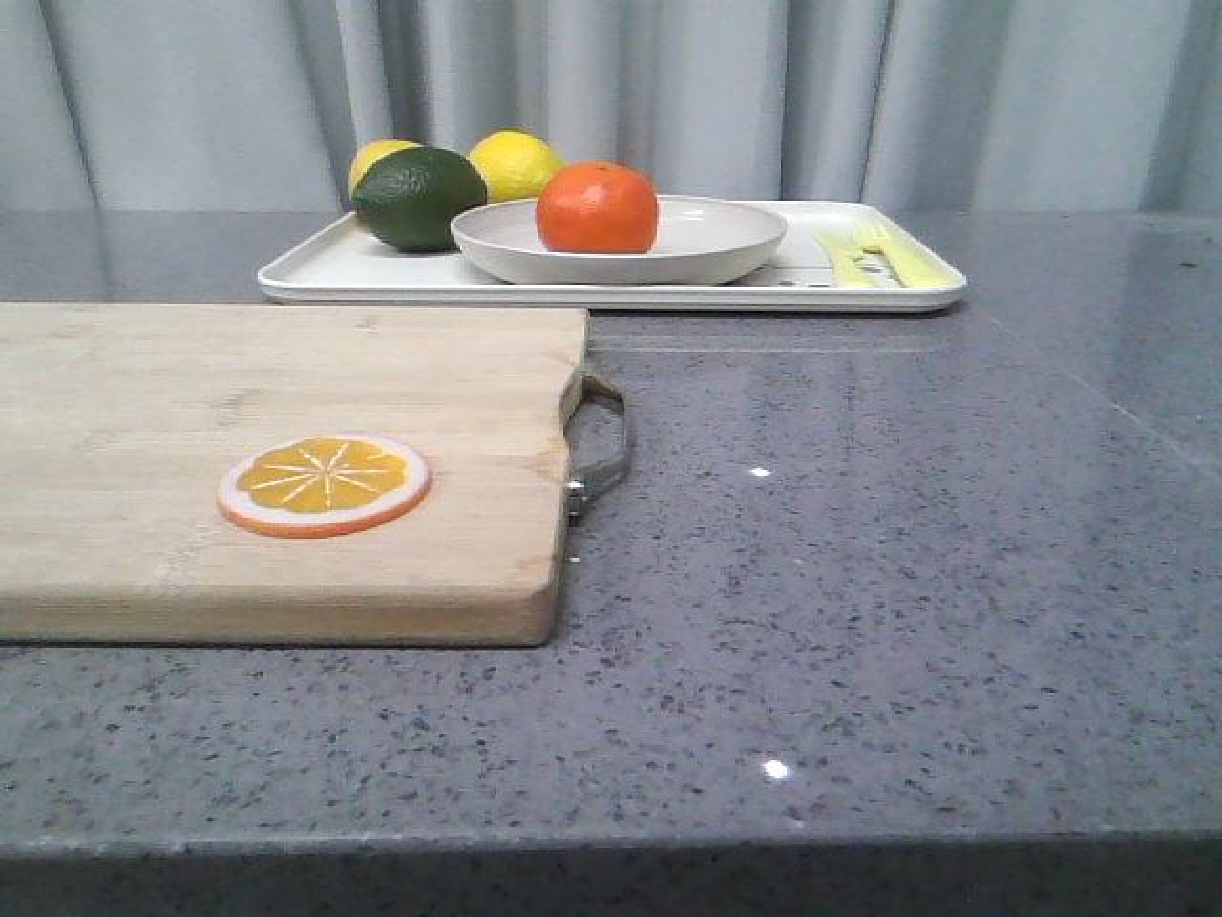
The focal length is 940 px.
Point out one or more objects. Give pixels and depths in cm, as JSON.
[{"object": "grey curtain", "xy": [107, 106], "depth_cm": 74.4}]
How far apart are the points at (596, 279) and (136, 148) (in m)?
0.492
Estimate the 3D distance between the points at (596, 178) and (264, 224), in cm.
36.8
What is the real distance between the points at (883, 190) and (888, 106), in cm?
6.3
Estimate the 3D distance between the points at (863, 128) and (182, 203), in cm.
55.1
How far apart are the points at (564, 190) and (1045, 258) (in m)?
0.496
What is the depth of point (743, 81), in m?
0.720
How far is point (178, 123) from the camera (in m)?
0.743
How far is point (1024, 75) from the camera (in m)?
0.778
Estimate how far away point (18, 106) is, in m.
0.711
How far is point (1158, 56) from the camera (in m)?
0.727
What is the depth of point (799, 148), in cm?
77.4
